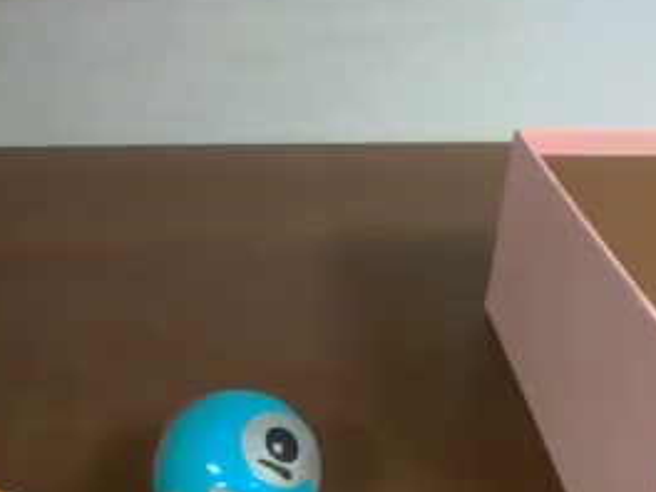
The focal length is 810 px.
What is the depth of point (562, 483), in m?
0.324
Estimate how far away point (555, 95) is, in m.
0.616
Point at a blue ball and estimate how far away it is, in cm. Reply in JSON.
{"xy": [239, 448], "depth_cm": 26.2}
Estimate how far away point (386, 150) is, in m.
0.616
